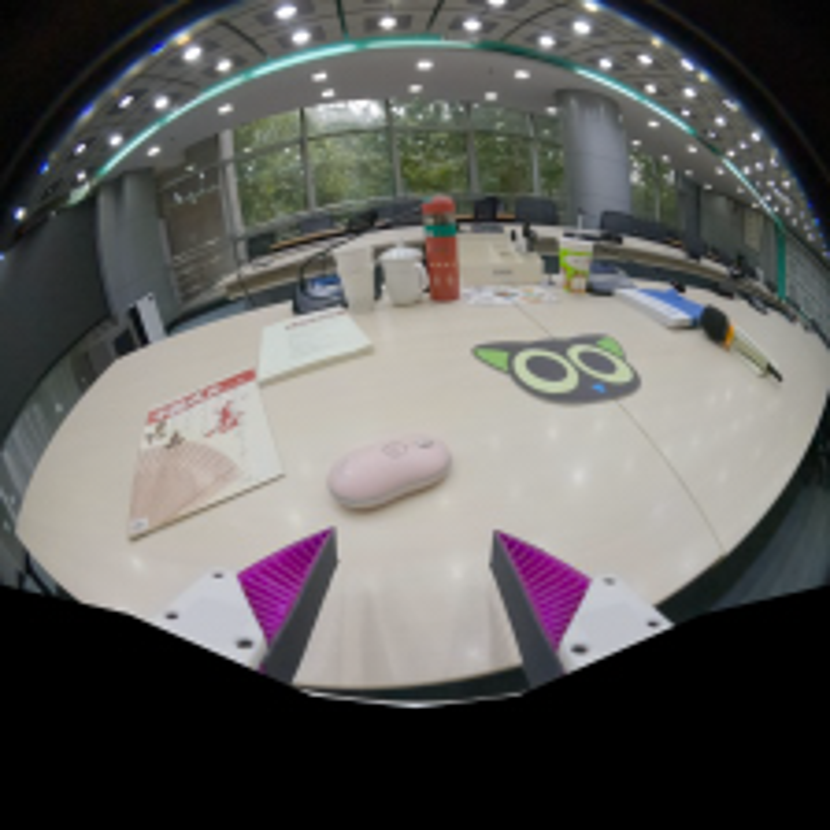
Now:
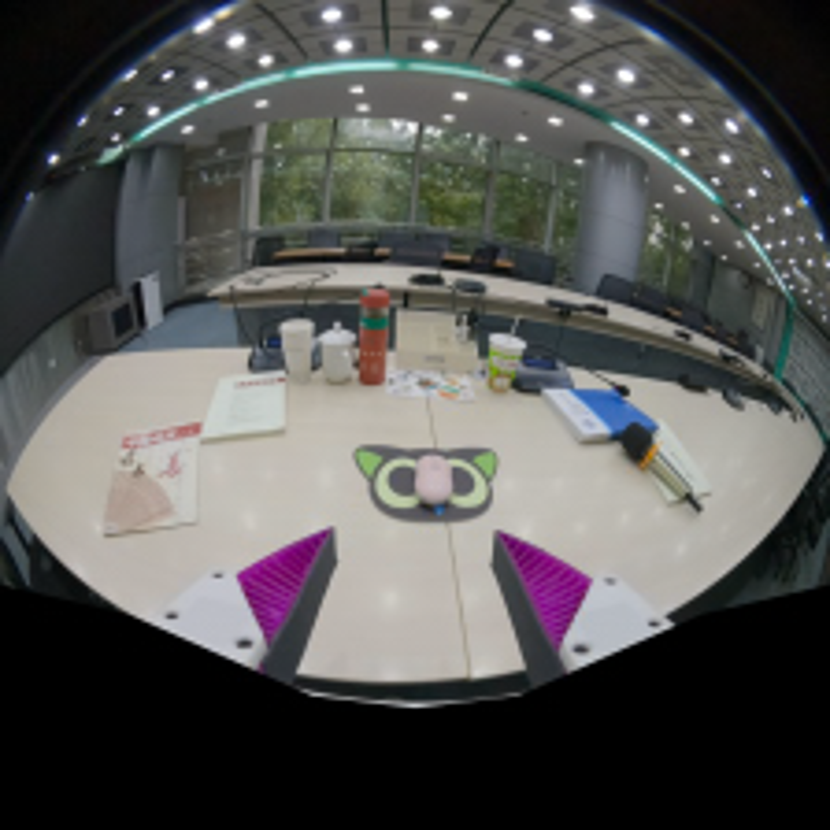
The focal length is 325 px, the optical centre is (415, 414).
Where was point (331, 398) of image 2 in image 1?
[410, 316]
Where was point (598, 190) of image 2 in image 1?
[577, 134]
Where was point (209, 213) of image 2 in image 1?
[192, 226]
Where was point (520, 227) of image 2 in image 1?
[503, 186]
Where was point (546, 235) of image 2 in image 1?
[534, 185]
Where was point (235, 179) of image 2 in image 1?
[210, 193]
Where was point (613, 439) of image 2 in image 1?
[694, 324]
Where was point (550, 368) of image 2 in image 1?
[611, 273]
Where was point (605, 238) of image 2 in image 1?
[595, 178]
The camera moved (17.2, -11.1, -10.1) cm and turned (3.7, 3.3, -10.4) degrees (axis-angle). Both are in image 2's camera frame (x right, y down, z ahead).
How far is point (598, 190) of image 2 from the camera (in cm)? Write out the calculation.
Match in image 1: (577, 134)
Lens distortion: too large to triangulate
Depth: about 293.2 cm
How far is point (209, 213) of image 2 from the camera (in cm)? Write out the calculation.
Match in image 1: (192, 226)
Lens distortion: too large to triangulate
Depth: about 368.2 cm
